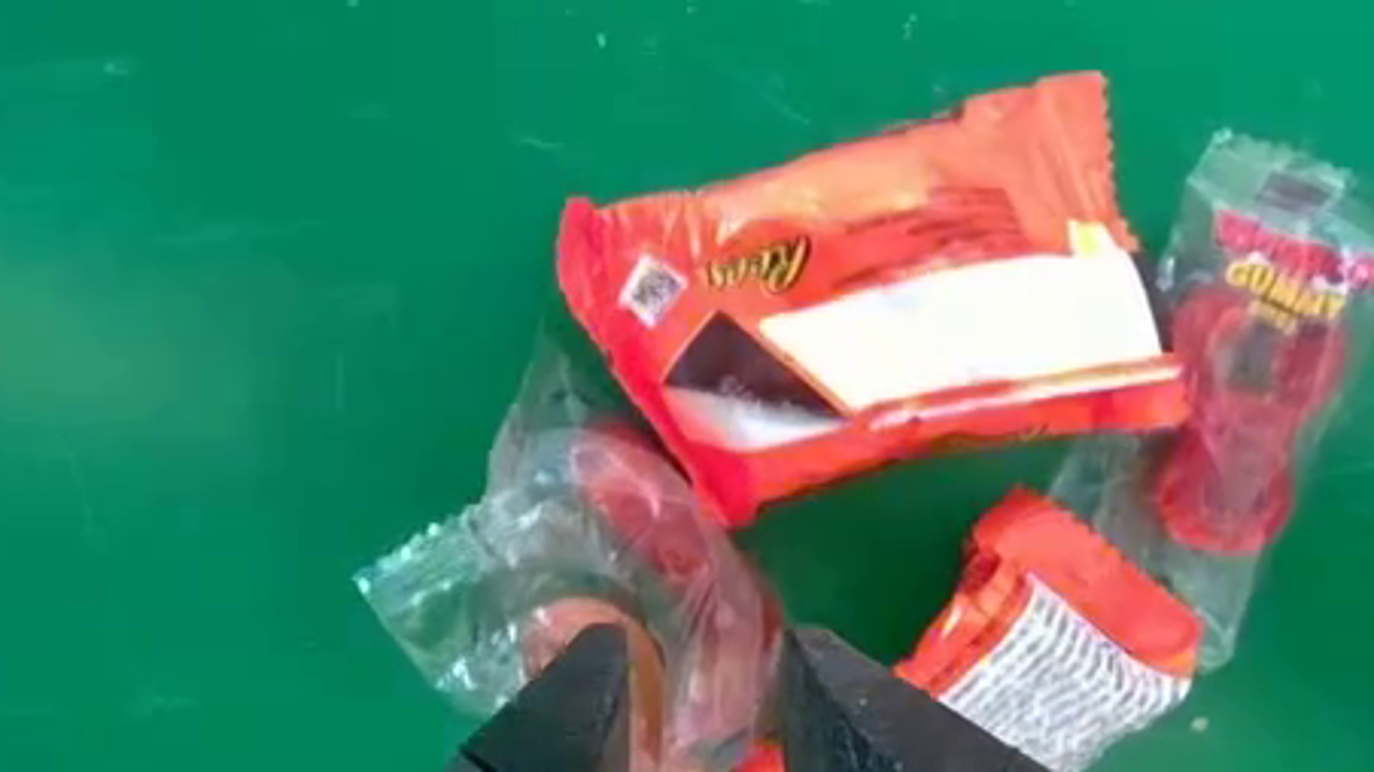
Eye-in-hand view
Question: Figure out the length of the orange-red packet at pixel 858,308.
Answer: Looks like 7.8 cm.

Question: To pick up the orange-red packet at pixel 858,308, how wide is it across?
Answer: roughly 4.6 cm

